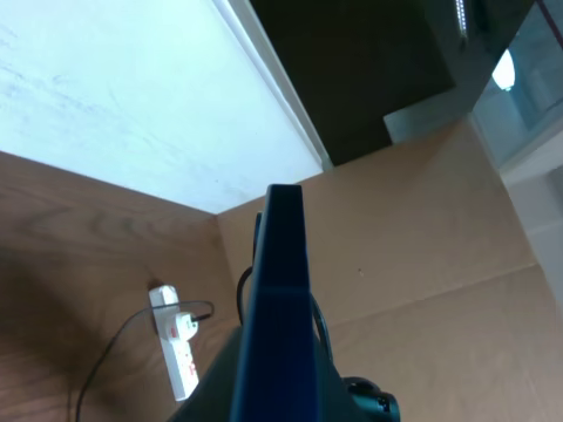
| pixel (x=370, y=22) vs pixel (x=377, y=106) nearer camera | pixel (x=370, y=22) |
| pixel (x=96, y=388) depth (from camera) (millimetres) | 519 |
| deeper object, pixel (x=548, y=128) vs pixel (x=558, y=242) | pixel (x=558, y=242) |
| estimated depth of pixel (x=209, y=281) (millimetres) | 977 |
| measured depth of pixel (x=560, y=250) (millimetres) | 3017 |
